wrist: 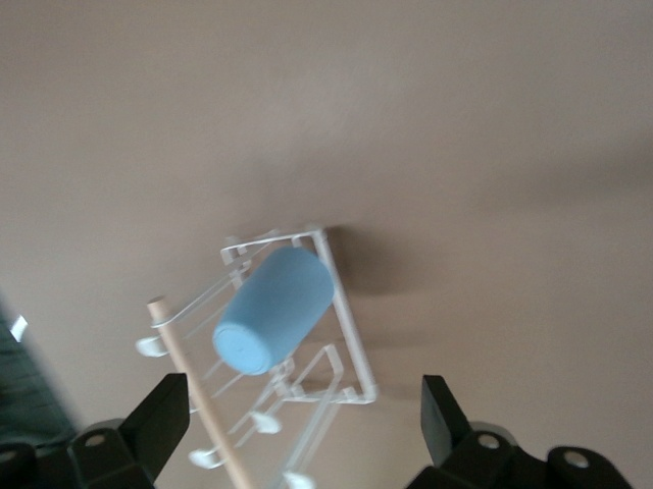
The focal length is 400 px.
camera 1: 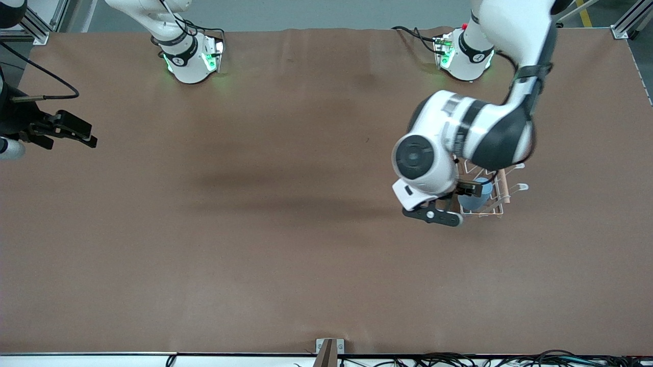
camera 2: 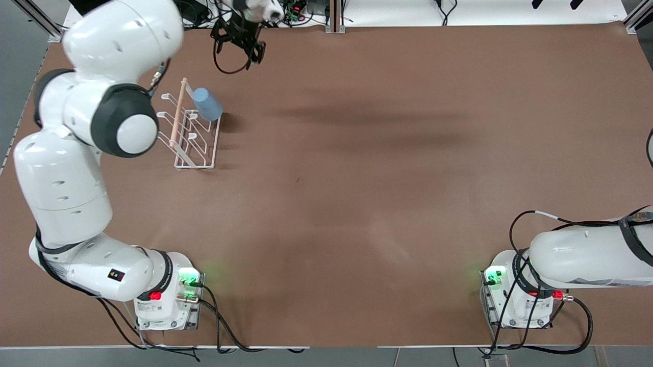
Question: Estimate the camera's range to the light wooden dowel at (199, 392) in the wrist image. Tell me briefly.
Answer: Around 330 millimetres.

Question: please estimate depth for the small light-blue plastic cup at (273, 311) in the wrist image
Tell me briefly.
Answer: 312 millimetres or so.

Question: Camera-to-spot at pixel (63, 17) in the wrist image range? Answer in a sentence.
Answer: The camera is 447 millimetres from the spot at pixel (63, 17) in the wrist image.

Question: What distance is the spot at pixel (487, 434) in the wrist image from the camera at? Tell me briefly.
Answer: 109 millimetres from the camera.

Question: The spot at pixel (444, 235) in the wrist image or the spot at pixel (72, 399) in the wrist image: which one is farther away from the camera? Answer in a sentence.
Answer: The spot at pixel (72, 399) in the wrist image lies farther out.

